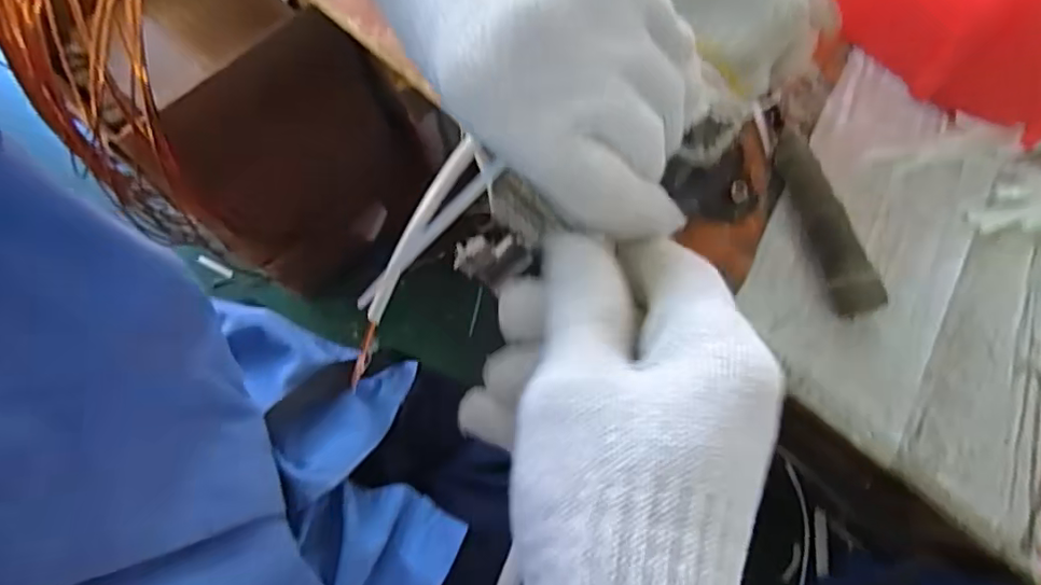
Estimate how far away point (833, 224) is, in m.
0.378
